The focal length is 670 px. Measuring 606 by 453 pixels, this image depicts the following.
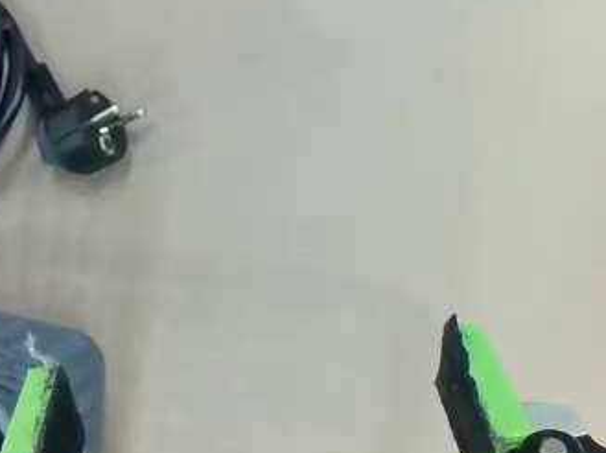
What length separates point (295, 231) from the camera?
12.69 inches

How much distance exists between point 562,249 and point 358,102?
0.413 ft

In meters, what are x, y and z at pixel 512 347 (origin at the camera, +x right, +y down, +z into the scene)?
(0.106, 0.061, 0.322)

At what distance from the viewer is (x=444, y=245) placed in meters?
0.321

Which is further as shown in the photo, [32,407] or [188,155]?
[188,155]

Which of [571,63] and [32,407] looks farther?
[571,63]

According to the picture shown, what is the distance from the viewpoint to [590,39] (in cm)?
31.2

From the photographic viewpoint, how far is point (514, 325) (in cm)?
32.2

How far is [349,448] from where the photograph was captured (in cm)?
32.8

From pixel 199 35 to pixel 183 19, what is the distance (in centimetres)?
1.2

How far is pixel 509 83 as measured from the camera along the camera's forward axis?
31.5cm

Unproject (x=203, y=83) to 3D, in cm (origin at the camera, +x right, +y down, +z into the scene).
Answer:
(-4.8, -7.0, 32.0)

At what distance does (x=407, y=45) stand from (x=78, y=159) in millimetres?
167

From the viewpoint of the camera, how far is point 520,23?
313 millimetres

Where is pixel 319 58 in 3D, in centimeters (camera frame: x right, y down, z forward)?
(0.8, -8.1, 31.7)

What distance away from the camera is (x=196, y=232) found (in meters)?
0.324

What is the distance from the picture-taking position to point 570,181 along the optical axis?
1.039 feet

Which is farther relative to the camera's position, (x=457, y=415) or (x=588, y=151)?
(x=588, y=151)

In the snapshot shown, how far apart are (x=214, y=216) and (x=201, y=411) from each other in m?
0.100

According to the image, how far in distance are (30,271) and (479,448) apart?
277mm

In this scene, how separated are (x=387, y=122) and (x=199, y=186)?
9.6 cm
